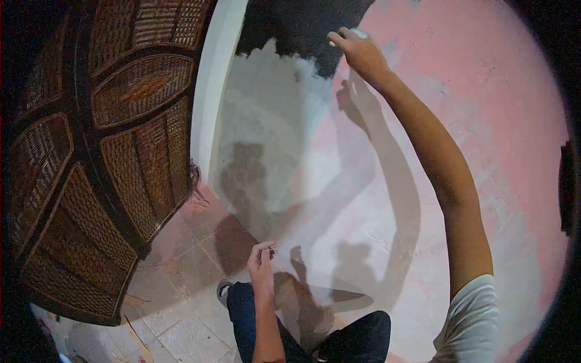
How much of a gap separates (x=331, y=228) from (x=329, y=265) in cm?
23.2

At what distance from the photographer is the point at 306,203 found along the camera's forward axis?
79.0 cm

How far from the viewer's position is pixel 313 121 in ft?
1.989

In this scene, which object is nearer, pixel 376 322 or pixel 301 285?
pixel 376 322

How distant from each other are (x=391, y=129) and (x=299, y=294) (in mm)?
1056

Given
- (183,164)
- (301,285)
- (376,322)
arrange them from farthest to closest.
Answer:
(301,285)
(183,164)
(376,322)

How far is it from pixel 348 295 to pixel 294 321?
16.01 inches

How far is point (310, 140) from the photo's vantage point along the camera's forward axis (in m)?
0.641

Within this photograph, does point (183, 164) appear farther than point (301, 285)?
No

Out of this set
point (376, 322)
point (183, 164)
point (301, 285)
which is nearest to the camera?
point (376, 322)

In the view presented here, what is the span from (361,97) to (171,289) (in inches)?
50.40

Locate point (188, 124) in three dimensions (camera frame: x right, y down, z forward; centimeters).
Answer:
(-47.2, -29.8, 72.7)

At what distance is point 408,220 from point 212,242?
1090mm

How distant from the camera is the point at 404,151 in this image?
454 mm

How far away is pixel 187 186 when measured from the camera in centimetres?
103.8

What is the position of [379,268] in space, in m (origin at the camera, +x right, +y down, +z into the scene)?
(0.379, 0.342, 0.676)

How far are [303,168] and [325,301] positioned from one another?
85.1 centimetres

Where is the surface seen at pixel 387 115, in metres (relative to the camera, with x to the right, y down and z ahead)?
(0.275, -0.209, 0.447)

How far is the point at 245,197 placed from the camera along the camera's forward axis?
1043 millimetres

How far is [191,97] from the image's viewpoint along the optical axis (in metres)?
0.631

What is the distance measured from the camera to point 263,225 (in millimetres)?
1037

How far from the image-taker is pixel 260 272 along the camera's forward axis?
1.359ft
